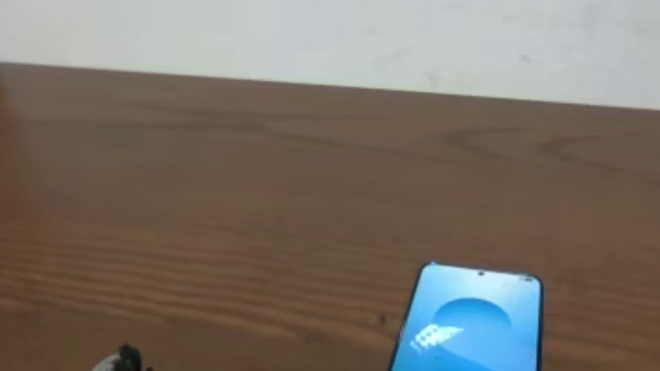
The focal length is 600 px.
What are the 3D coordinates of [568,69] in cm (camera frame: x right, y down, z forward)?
(23.6, -11.5, 56.5)

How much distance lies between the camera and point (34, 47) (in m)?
0.70

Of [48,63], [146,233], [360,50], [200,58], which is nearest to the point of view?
[146,233]

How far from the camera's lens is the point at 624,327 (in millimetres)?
320

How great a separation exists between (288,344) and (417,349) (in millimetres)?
71

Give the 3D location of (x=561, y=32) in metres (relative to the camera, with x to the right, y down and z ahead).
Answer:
(0.221, -0.147, 0.548)

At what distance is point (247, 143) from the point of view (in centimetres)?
53.8

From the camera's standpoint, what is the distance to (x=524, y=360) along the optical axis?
29.6 centimetres

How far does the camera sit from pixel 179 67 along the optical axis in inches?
26.47

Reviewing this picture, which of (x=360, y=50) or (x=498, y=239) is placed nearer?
(x=498, y=239)

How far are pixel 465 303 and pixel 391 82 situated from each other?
33.4 centimetres

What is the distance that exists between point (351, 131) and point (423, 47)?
0.12 metres

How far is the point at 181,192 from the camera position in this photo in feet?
1.55

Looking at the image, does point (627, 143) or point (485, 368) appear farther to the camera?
point (627, 143)

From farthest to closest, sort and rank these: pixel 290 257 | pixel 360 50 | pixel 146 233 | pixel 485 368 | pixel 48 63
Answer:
pixel 48 63
pixel 360 50
pixel 146 233
pixel 290 257
pixel 485 368

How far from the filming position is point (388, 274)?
377 mm

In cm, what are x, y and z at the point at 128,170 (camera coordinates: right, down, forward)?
(-15.8, -1.2, 50.6)

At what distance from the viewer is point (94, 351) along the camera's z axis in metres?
0.34

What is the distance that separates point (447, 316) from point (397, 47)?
344mm

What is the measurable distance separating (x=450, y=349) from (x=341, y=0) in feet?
1.28

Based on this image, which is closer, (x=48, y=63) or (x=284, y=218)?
(x=284, y=218)

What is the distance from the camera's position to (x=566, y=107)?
0.57 metres

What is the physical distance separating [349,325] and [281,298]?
0.05 metres
